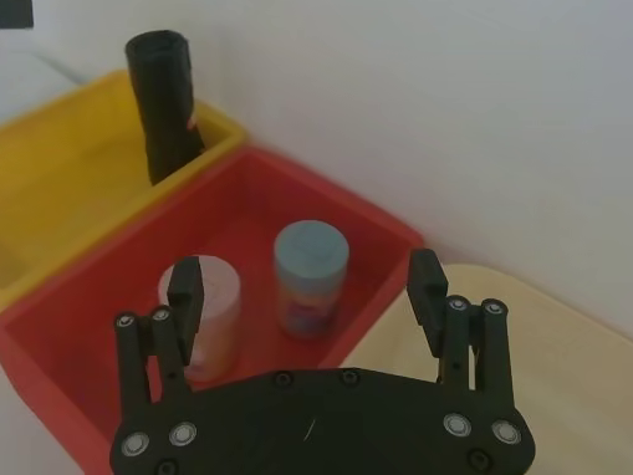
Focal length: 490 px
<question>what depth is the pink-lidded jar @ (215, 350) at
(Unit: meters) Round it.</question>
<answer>The camera is 0.30 meters from the pink-lidded jar @ (215, 350).</answer>
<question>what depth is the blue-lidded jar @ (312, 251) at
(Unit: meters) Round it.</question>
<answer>The camera is 0.32 meters from the blue-lidded jar @ (312, 251).</answer>
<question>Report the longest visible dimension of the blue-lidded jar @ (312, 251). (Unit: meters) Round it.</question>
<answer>I'd guess 0.09 meters.</answer>
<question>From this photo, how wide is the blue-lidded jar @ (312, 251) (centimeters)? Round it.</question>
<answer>I'd put it at 4 centimeters.</answer>
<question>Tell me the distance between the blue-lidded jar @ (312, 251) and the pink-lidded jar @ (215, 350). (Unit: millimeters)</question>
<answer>It's about 86 millimeters.</answer>
